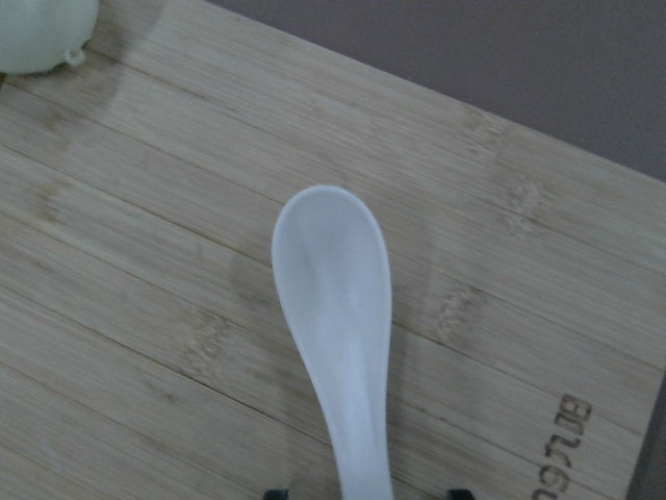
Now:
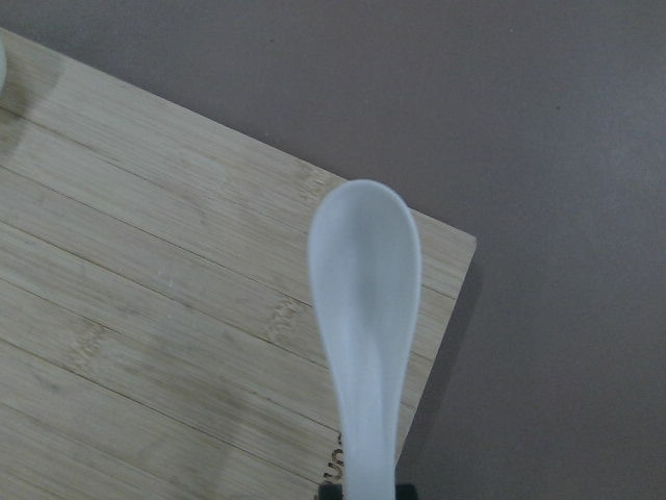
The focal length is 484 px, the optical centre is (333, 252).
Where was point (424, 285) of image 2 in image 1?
[640, 265]
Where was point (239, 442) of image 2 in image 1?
[406, 475]
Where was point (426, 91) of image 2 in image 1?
[616, 13]
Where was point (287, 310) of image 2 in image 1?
[461, 301]
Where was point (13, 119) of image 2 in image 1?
[107, 64]
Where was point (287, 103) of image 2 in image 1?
[436, 36]
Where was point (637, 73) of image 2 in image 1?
out of view
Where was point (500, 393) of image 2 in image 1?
out of view
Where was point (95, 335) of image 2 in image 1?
[217, 332]
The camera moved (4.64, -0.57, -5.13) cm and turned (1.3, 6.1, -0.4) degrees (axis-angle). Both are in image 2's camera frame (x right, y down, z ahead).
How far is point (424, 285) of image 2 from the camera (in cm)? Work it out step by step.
In image 1: (640, 265)
Lens distortion: small
With the camera's turn undone = (640, 265) rotated by (-1.3, -6.1, 0.4) degrees = (572, 277)
Parallax in x = 572 − 424 = 148 px
Pixels from centre = 572 − 333 = 239 px
Depth = (focal length × move right − pixels from centre × move ahead) ÷ parallax = (484 × 4.64 − 239 × (-5.13)) ÷ 148 = (2245.76 − (-1226.07)) ÷ 148 = 3471.83 ÷ 148 = 23.5 cm
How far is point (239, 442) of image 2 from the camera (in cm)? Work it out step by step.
In image 1: (406, 475)
Lens distortion: small
With the camera's turn undone = (406, 475) rotated by (-1.3, -6.1, 0.4) degrees = (353, 486)
Parallax in x = 353 − 239 = 114 px
Pixels from centre = 353 − 333 = 20 px
Depth = (focal length × move right − pixels from centre × move ahead) ÷ parallax = (484 × 4.64 − 20 × (-5.13)) ÷ 114 = (2245.76 − (-102.6)) ÷ 114 = 2348.36 ÷ 114 = 20.6 cm
